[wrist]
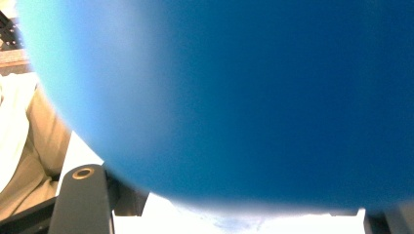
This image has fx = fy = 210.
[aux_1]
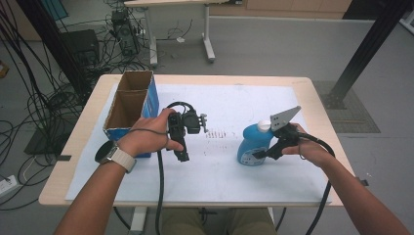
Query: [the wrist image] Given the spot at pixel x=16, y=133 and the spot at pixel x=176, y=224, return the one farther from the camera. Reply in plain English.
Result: Between the spot at pixel x=16, y=133 and the spot at pixel x=176, y=224, the object deeper in the scene is the spot at pixel x=16, y=133.
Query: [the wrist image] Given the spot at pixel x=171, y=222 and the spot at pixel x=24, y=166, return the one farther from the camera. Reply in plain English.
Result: Of the pair the spot at pixel x=171, y=222 and the spot at pixel x=24, y=166, the one farther out is the spot at pixel x=24, y=166.
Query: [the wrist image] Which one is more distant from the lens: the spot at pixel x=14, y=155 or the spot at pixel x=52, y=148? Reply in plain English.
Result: Of the spot at pixel x=14, y=155 and the spot at pixel x=52, y=148, the one farther from the camera is the spot at pixel x=52, y=148.
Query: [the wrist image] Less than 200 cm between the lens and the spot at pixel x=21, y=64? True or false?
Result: true
